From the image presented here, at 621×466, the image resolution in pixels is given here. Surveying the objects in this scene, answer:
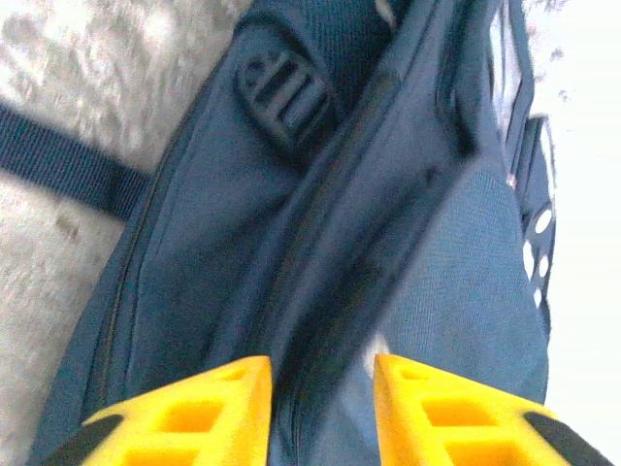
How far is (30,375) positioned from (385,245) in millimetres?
144

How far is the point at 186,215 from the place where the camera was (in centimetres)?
14.4

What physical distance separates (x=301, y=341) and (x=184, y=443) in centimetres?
6.4

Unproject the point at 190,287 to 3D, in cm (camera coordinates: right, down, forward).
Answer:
(-4.5, 2.1, 14.5)

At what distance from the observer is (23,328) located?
14.2cm

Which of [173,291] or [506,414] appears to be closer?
[506,414]

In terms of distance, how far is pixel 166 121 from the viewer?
6.63 inches

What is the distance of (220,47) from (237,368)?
155mm

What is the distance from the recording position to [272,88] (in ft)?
0.515

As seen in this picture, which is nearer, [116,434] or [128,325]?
[116,434]

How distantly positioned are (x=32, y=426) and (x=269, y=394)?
4.75 inches

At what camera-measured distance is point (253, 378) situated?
3.05 inches

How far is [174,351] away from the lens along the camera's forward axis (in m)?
0.141

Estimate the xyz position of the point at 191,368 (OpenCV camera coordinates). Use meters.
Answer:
(-0.043, 0.050, 0.141)

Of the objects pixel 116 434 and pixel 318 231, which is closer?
pixel 116 434

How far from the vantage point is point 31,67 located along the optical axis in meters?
0.132

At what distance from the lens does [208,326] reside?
14.5 cm
